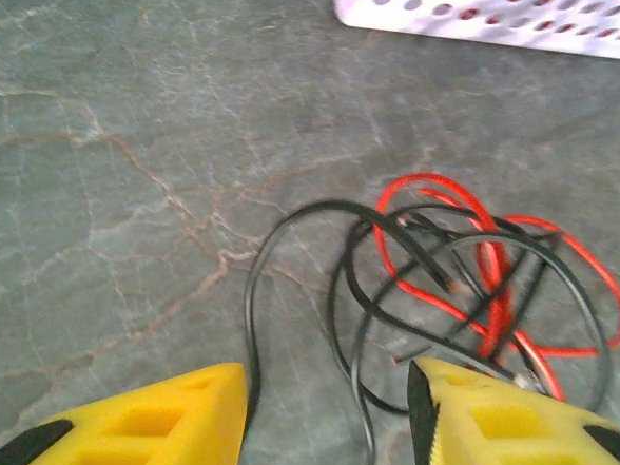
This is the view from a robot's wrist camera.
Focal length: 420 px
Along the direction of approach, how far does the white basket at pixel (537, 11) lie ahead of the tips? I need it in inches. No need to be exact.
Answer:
The forward distance from the fingertips along the gripper's pointing direction to the white basket at pixel (537, 11) is 6 in.
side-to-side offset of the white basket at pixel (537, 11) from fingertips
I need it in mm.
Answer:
Relative to the jaws, the side-to-side position of the white basket at pixel (537, 11) is 98 mm right.
